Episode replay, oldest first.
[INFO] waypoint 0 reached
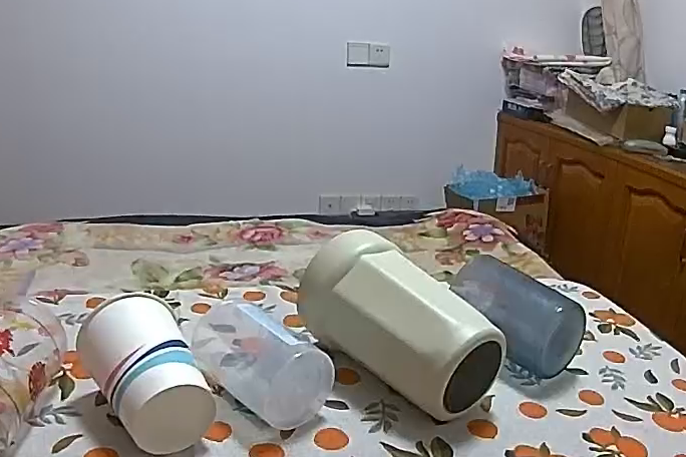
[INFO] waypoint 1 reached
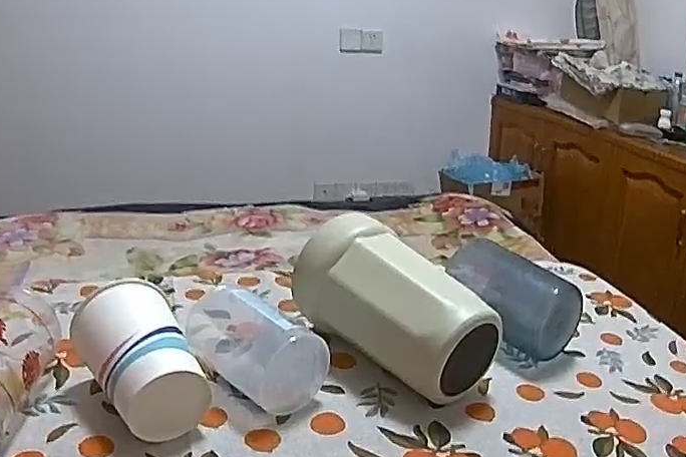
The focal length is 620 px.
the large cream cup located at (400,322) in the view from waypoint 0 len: 15.0 centimetres
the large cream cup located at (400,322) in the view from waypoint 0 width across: 7.6 centimetres
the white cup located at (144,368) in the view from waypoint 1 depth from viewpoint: 32.6 centimetres
